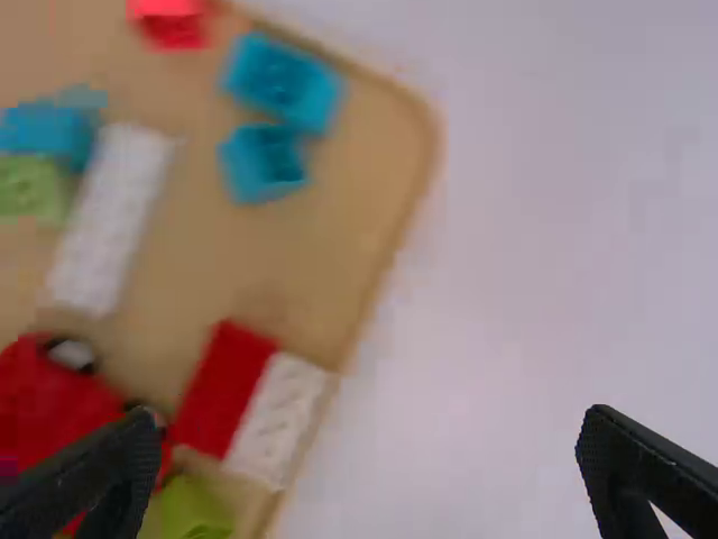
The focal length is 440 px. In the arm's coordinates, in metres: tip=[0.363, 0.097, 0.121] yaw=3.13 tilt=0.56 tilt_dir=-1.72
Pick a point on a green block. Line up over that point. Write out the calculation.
Green block: pixel (36, 190)
Spot straight below the gripper: (347, 362)
Error right in the image ≈ -0.151 m
Error up in the image ≈ 0.087 m
Image right, in the arm's axes = (cos(yaw), sin(yaw)) = (cos(3.13), sin(3.13)) = (-1.000, 0.012)
Image up, in the arm's axes = (-sin(yaw), cos(yaw)) = (-0.012, -1.000)
Move = error right × image right + error up × image up = -0.151 × (-1.000, 0.012) + 0.087 × (-0.012, -1.000) = (0.150, -0.089) m
Goal = tip + move = (0.363, 0.097) + (0.150, -0.089) = (0.513, 0.008) m
Length of the move = √(0.150² + (-0.089)²) = 0.174 m
Lined up already (within 0.02 m)? 0.174 ≥ 0.02, so no
